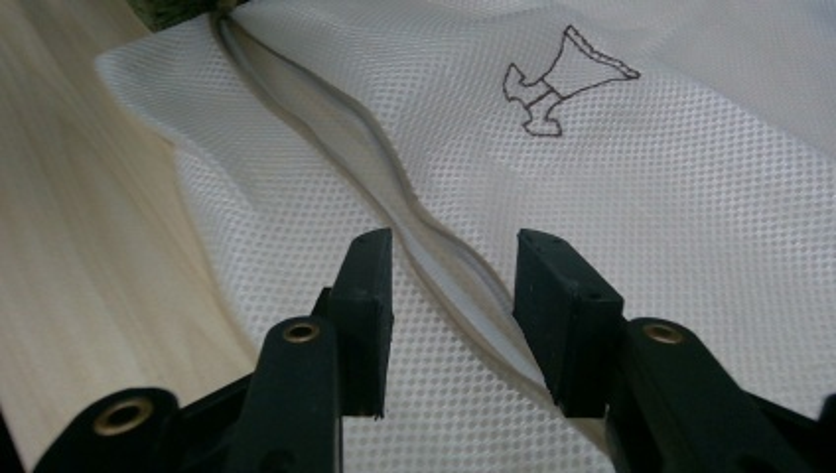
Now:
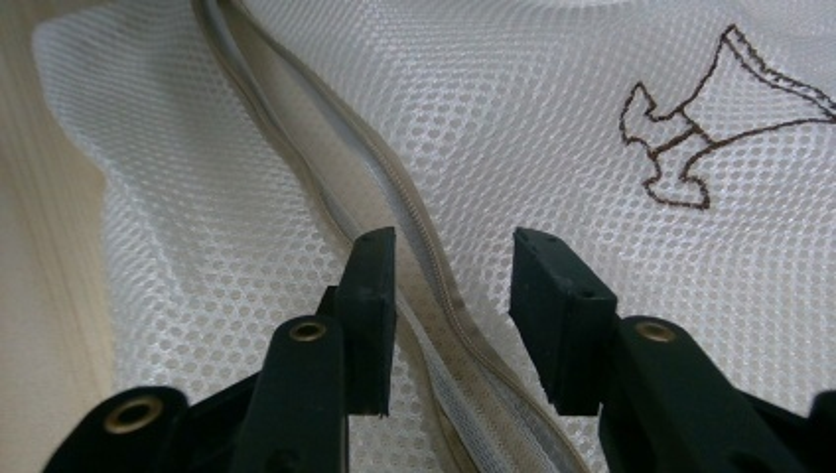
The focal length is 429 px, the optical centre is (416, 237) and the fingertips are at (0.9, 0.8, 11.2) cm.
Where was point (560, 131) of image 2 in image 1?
[465, 94]
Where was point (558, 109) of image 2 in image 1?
[462, 81]
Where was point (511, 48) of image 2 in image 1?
[430, 47]
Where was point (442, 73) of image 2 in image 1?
[391, 65]
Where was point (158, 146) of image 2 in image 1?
[209, 127]
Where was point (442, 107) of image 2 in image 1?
[393, 84]
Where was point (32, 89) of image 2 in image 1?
[99, 101]
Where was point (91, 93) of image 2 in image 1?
[151, 99]
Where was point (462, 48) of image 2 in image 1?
[401, 49]
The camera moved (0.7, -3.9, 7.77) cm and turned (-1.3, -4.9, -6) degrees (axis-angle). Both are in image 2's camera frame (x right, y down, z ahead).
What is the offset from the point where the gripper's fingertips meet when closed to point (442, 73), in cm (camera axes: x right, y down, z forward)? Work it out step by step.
Match in image 1: (391, 65)
Lens distortion: small, but the parallax is too slight for a reliable depth
Estimated depth: about 13.6 cm
Right of the camera = (x - centre x) * depth / focal length = (442 - 416) * 13.6 / 429 = 0.8 cm
Down from the camera = (y - centre y) * depth / focal length = (73 - 237) * 13.6 / 429 = -5.2 cm
From the fingertips = (right, down, depth) - fingertips = (0.8, -5.2, 13.6) - (0.9, 0.8, 11.2) = (-0.1, -6.0, 2.4) cm
Would closing now pinch that exact spot? no
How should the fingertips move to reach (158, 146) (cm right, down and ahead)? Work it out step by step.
Match in image 1: (209, 127)
Lens distortion: small
Corrected for the turn = (209, 127) rotated by (1.3, 4.9, 6) degrees = (264, 102)
Disparity in x = 264 - 158 = 106 px
Pixels from centre = 264 - 416 = -152 px
Depth = (focal length * move right - pixels from centre * move ahead) / disparity = (429 * 0.7 - (-152) * 7.77) / 106 = (300.3 - (-1181.04)) / 106 = 1481.34 / 106 = 14.0 cm
Right of the camera = (x - centre x) * depth / focal length = (158 - 416) * 14.0 / 429 = -8.4 cm
Down from the camera = (y - centre y) * depth / focal length = (146 - 237) * 14.0 / 429 = -3.0 cm
From the fingertips = (right, down, depth) - fingertips = (-8.4, -3.0, 14.0) - (0.9, 0.8, 11.2) = (-9.3, -3.8, 2.8) cm
Would closing now pinch that exact spot? no
